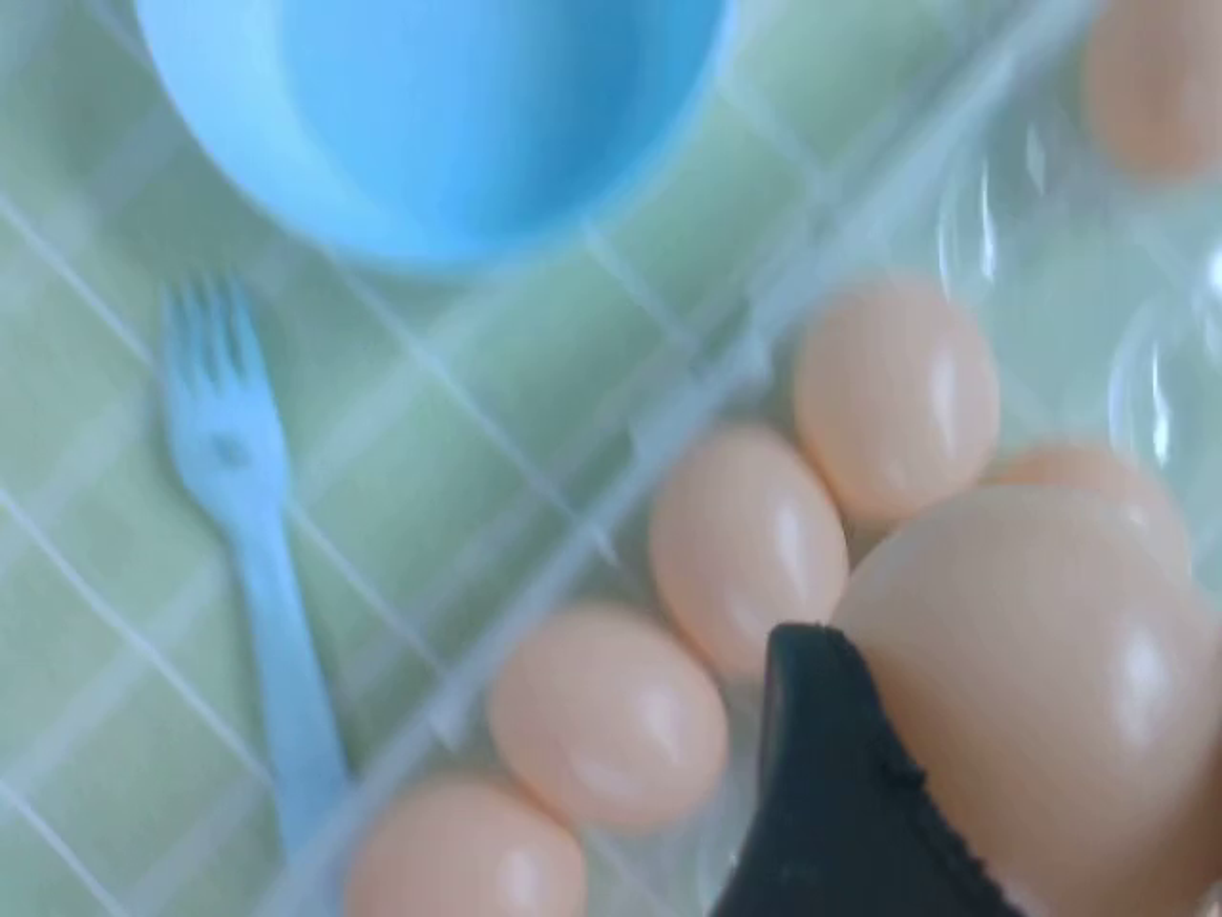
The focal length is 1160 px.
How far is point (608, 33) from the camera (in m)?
0.284
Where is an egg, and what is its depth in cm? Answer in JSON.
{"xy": [604, 711], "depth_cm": 24.0}
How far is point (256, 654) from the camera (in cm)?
29.4
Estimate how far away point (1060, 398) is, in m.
0.282
